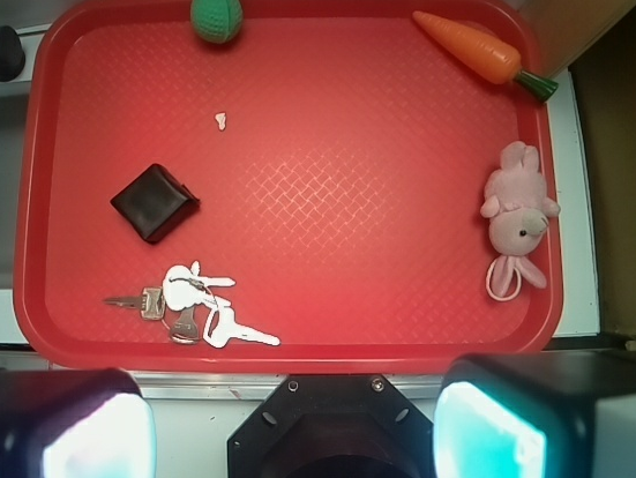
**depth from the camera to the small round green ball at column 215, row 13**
The distance between the camera and the small round green ball at column 215, row 13 comes out to 0.312 m.

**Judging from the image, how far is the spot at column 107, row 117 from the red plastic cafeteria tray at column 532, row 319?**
The direct distance between the spot at column 107, row 117 and the red plastic cafeteria tray at column 532, row 319 works out to 0.409 m.

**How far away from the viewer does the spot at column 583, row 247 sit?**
The distance from the camera to the spot at column 583, row 247 is 0.353 m.

